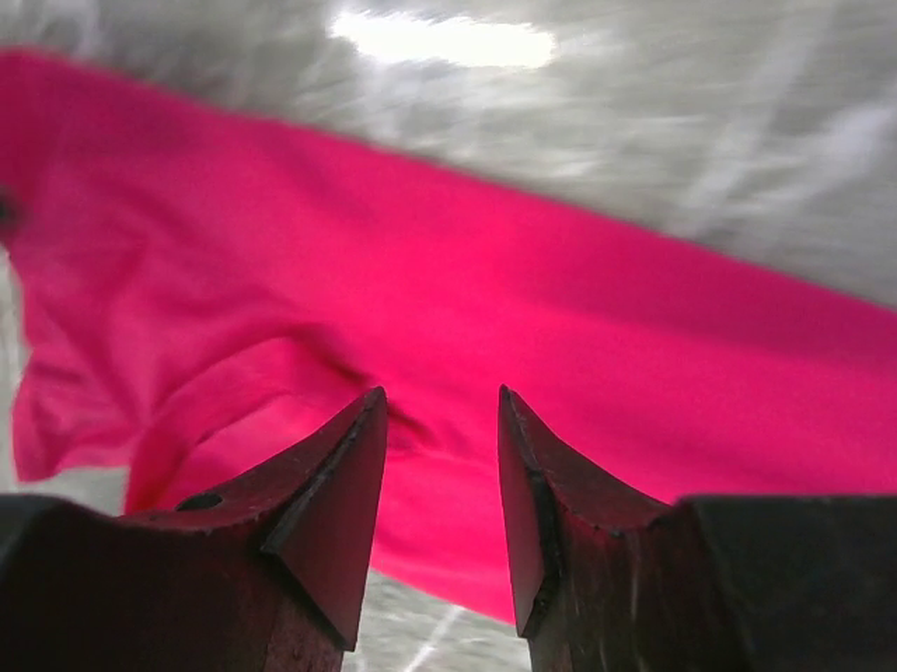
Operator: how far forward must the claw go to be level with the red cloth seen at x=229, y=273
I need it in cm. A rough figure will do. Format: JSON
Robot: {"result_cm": 8}
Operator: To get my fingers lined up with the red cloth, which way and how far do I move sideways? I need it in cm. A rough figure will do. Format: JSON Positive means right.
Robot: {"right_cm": -9}
